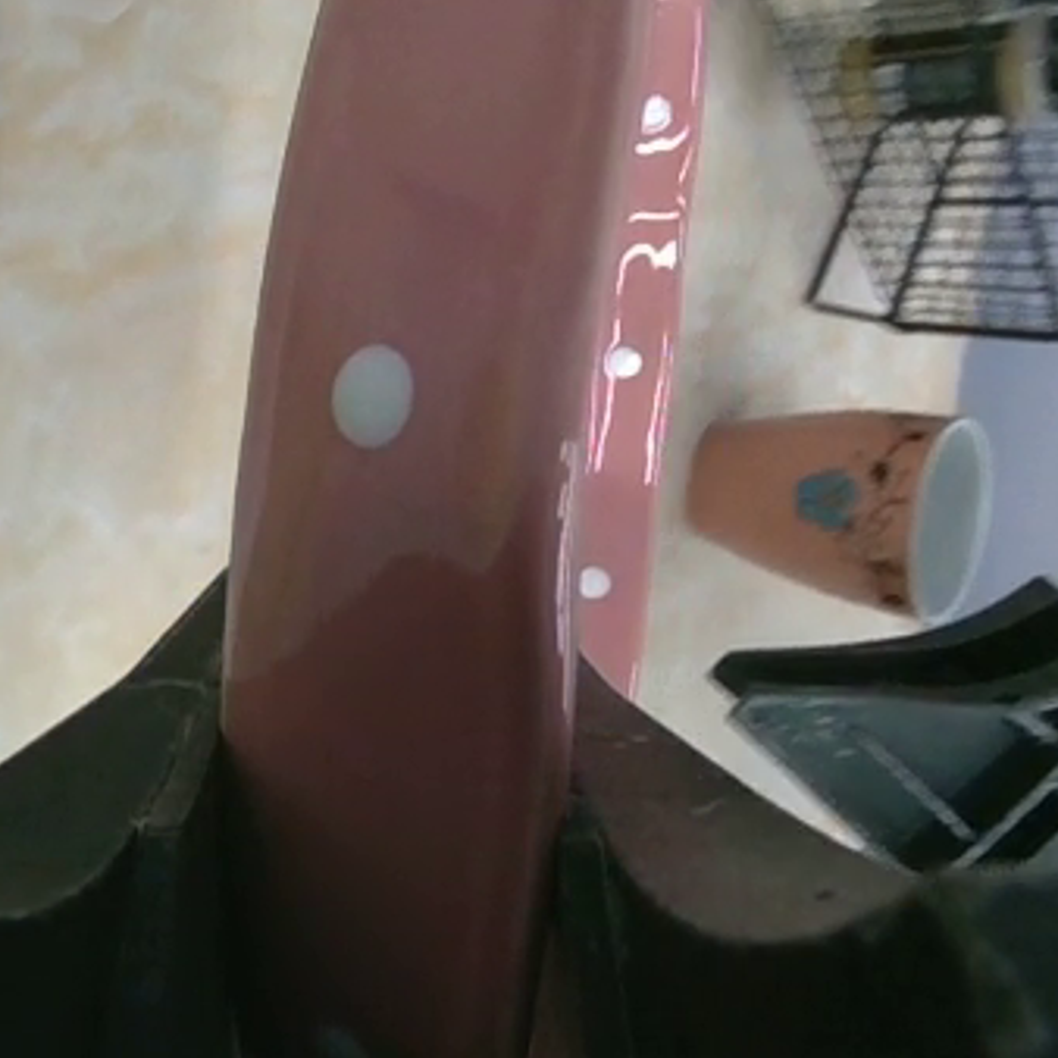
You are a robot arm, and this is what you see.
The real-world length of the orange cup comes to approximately 4.8 inches.
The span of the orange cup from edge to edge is 2.9 inches.
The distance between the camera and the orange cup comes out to 20.7 inches.
